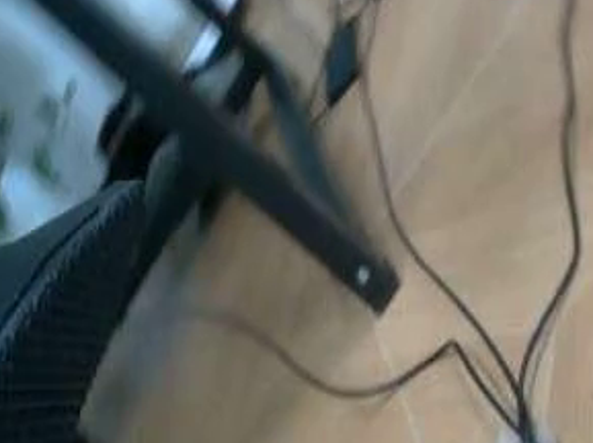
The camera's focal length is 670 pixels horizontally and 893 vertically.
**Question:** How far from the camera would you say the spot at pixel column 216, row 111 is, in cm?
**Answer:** 84.1 centimeters.

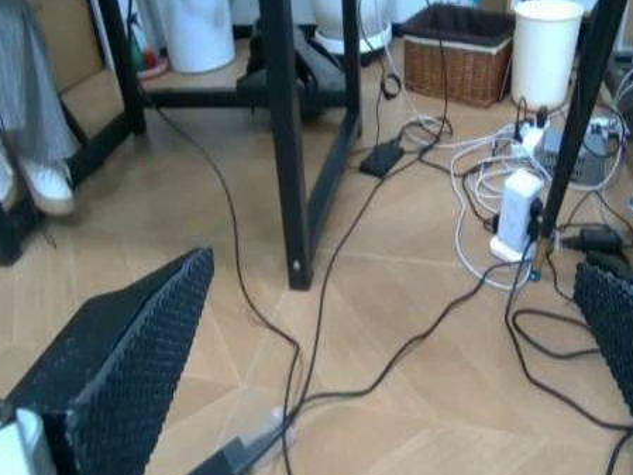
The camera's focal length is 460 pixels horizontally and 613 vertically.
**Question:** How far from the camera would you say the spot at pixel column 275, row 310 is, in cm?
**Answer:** 109.1 centimeters.

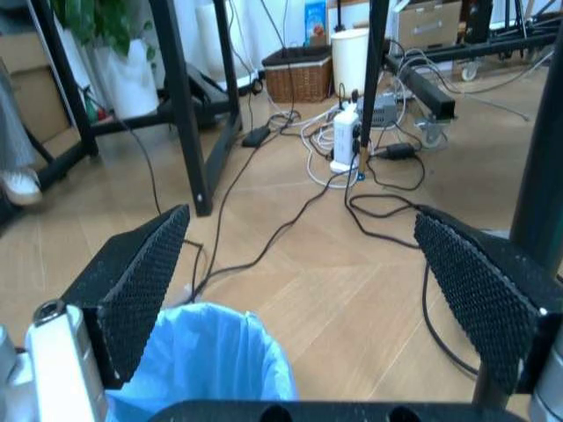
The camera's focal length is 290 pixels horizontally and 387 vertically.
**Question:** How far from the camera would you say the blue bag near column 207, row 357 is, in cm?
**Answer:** 37.1 centimeters.

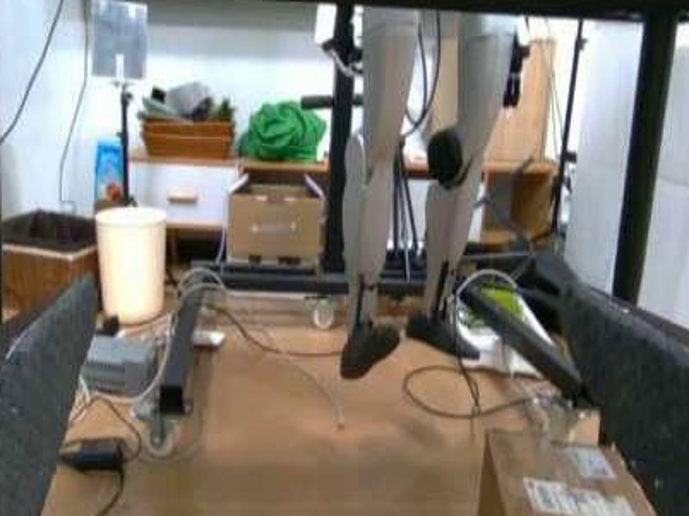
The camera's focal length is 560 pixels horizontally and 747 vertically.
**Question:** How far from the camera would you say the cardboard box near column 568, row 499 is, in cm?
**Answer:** 83.8 centimeters.

